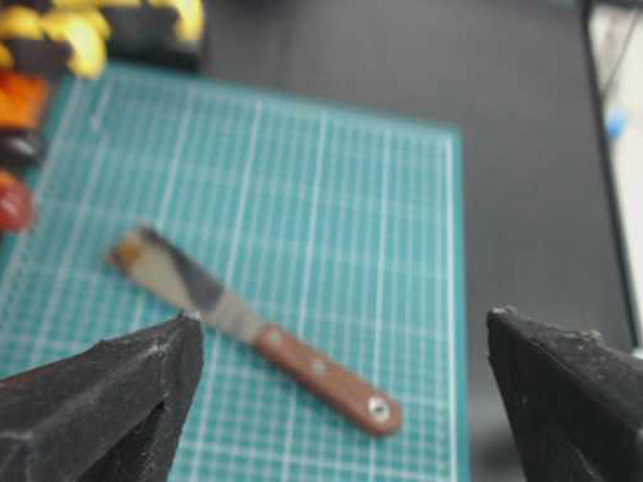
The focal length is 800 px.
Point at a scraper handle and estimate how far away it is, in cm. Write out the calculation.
Position in the image: (364, 404)
Opposite edges: (258, 338), (400, 427)
Apparent size = √((400 − 258)² + (427 − 338)²) = 168 px
Actual size ≈ 9.9 cm
Distance from the camera = focal length × actual size ÷ apparent size = 800 × 9.9 ÷ 168 = 47.1 cm
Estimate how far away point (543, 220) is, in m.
0.60
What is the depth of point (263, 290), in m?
0.51
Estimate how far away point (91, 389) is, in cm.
10.4
